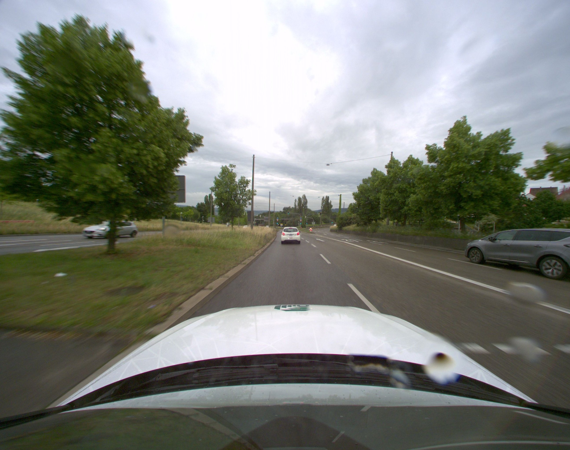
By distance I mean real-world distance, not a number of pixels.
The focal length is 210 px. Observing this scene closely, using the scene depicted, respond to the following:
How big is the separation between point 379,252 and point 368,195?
2340 centimetres

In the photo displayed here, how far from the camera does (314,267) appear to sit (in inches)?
306

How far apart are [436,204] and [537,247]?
11945 mm

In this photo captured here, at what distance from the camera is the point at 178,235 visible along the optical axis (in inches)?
524

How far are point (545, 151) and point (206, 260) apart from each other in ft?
48.2

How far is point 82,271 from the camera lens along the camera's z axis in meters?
5.57

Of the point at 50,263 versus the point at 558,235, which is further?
the point at 558,235

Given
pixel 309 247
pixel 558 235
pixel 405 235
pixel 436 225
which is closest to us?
pixel 558 235

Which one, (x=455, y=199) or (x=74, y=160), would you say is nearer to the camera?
(x=74, y=160)

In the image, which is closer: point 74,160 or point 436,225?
point 74,160

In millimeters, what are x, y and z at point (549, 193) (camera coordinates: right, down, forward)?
(69563, -7994, 57001)

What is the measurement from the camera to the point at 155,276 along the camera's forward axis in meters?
5.35

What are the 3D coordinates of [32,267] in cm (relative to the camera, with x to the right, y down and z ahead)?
(-667, 113, 555)

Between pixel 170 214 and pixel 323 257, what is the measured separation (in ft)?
23.6

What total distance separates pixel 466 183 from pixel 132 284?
19.4 metres

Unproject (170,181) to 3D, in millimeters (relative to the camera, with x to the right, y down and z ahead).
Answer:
(-4590, -1622, 8297)

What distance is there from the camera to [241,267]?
713 cm

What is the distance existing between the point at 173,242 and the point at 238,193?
43.0ft

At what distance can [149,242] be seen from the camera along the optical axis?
41.4 ft

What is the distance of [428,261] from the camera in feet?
31.0

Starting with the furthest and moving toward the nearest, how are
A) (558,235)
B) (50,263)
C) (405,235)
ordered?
(405,235)
(558,235)
(50,263)

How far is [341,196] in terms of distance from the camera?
67.1 meters

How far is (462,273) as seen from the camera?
275 inches
